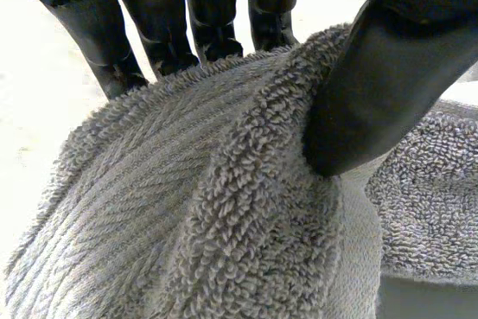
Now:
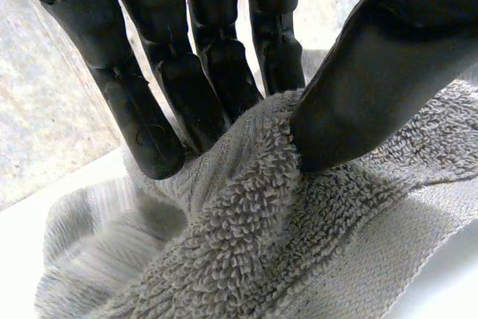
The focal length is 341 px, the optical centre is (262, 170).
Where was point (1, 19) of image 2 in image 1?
[78, 108]
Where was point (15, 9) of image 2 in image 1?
[91, 98]
